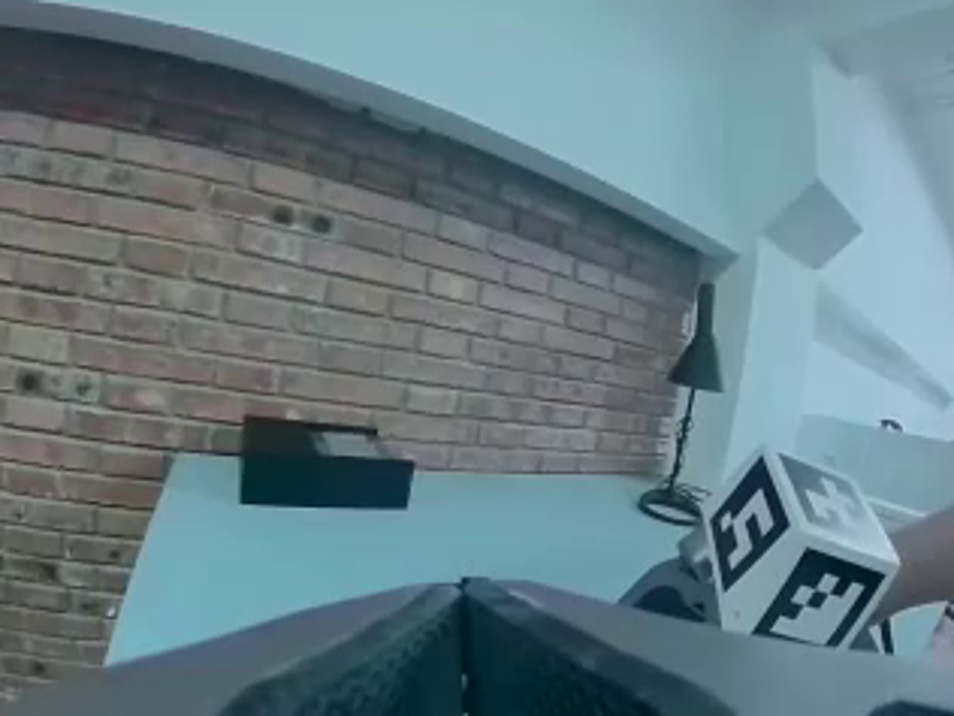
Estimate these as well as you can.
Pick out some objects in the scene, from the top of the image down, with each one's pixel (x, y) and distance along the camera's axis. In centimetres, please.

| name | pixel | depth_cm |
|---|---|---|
| black desk lamp | [698, 367] | 87.8 |
| black box | [282, 460] | 60.1 |

